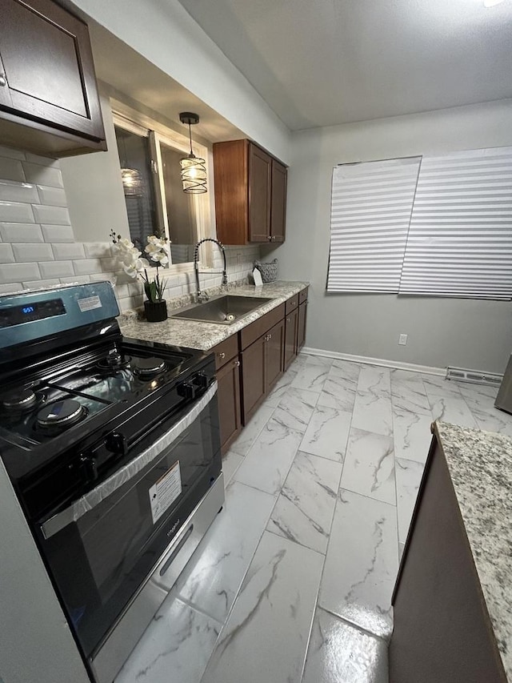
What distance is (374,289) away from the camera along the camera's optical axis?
3.06 meters

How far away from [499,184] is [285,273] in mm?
2103

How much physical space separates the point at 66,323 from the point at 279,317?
1685 millimetres

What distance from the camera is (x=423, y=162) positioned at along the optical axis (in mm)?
2570

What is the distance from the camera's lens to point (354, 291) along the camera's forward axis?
124 inches

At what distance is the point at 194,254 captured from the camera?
2.36 meters

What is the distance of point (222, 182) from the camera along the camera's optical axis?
240 centimetres

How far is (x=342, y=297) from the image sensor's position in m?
3.24

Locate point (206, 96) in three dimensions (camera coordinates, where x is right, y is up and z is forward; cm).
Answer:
(-28, 141, 160)

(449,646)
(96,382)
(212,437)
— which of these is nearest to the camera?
(449,646)

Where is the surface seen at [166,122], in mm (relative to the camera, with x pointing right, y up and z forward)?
(-616, 1500, 1899)

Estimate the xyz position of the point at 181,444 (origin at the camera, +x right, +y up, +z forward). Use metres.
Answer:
(-0.29, -0.40, 1.08)

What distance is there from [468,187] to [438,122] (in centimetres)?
63

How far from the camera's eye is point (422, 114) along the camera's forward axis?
8.16ft

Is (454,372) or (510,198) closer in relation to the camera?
(510,198)

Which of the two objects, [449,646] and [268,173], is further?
[268,173]

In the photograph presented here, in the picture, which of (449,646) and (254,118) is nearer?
(449,646)

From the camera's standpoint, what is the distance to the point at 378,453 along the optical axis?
6.40ft

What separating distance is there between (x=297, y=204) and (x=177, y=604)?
3394 mm

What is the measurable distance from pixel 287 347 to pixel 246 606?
205cm

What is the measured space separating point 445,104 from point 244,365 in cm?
277

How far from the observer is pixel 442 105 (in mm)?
2355

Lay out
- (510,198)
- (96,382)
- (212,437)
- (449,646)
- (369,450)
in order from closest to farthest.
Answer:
1. (449,646)
2. (96,382)
3. (212,437)
4. (369,450)
5. (510,198)
